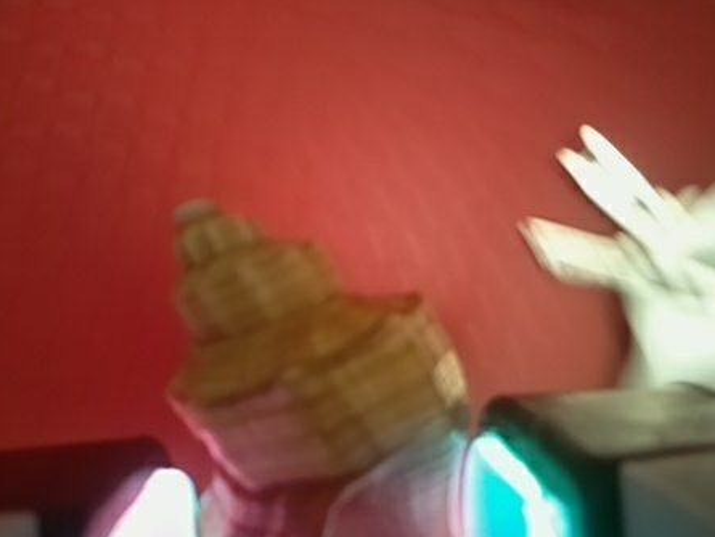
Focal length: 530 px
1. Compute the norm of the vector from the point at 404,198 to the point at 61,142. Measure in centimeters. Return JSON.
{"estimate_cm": 6.9}
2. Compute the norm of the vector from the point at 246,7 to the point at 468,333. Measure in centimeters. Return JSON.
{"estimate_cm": 8.0}
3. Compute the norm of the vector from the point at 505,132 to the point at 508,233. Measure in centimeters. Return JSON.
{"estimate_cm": 2.1}
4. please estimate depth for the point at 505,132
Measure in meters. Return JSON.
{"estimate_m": 0.111}
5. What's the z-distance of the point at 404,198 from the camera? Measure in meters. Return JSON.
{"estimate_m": 0.109}
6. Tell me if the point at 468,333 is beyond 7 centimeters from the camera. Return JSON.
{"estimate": true}
